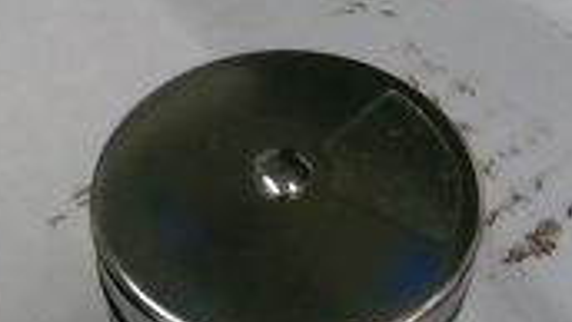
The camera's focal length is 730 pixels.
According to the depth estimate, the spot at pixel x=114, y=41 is 21.4 cm from the camera.
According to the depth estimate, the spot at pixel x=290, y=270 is 6.7 cm from the camera.
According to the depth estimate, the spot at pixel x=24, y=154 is 18.4 cm from the camera.
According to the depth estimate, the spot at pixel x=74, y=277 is 15.8 cm from the camera.
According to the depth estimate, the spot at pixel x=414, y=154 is 7.5 cm from the camera.
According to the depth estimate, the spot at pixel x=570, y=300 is 15.4 cm from the camera.
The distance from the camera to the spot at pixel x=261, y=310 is 6.4 cm.
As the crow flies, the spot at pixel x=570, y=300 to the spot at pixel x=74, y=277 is 10.7 cm.
